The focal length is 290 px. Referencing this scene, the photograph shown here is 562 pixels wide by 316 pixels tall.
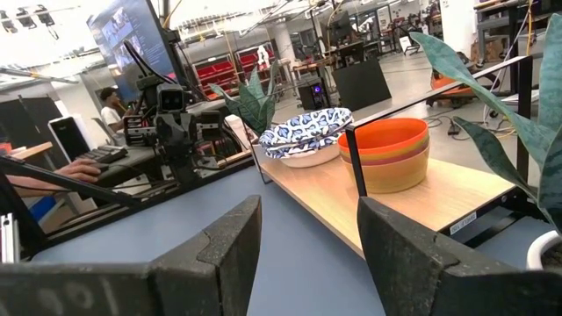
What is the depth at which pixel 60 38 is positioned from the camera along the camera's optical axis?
3.25m

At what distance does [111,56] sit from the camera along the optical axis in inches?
47.96

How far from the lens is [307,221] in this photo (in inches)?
17.13

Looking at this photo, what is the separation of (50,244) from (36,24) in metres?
3.77

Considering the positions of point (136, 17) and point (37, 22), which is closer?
point (136, 17)

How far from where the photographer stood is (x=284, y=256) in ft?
1.23

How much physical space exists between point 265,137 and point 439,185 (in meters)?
0.33

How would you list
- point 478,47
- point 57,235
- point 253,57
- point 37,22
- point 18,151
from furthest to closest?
point 253,57
point 478,47
point 37,22
point 18,151
point 57,235

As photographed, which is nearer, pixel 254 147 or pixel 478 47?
pixel 254 147

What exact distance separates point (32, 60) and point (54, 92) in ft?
1.27

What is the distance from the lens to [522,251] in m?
0.28

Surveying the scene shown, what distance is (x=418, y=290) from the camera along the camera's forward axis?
6.6cm

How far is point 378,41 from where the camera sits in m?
4.42

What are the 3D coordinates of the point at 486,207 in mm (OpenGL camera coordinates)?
(205, -48, -290)

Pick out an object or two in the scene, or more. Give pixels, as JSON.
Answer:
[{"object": "big bright screen", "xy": [132, 35]}, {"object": "person", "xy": [111, 104]}]

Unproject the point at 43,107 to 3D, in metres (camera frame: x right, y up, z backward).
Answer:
(-2.690, 0.585, -3.176)

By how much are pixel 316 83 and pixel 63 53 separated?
10.494ft

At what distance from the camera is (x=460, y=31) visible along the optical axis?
354.9cm
